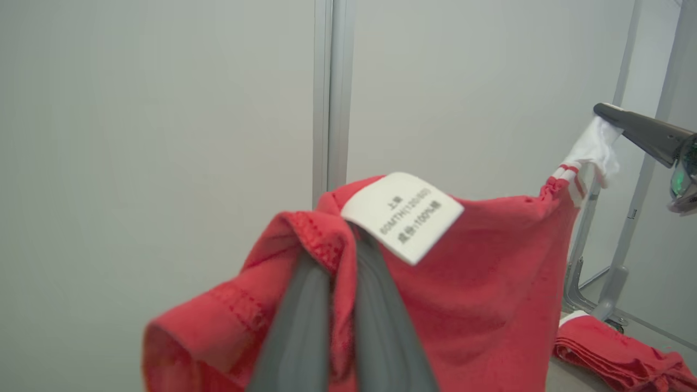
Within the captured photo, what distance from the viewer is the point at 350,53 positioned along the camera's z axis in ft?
1.475

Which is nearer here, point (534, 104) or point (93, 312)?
point (93, 312)

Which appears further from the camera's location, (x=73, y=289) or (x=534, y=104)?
(x=534, y=104)

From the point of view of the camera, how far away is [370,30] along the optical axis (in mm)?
451

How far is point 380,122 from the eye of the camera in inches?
19.64

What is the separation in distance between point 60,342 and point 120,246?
18.2cm

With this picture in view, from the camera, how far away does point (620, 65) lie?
0.802 meters

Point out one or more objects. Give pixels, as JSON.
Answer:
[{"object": "red hem", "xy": [478, 262]}, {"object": "sleeve", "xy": [596, 144]}, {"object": "white care label", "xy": [406, 214]}]

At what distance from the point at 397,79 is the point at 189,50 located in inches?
13.24

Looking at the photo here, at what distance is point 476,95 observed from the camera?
22.80 inches

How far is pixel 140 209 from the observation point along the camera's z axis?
1.228ft

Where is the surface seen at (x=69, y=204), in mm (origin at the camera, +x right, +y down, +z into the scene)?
(-369, 21, 339)

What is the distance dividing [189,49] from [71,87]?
0.484 feet

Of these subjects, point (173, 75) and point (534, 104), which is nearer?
point (173, 75)

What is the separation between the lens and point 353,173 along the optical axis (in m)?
0.502

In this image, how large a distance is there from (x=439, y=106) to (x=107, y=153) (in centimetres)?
55.9

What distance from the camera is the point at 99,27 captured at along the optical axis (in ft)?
1.011

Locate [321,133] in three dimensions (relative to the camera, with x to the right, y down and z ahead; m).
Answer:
(-0.043, -0.095, 0.457)
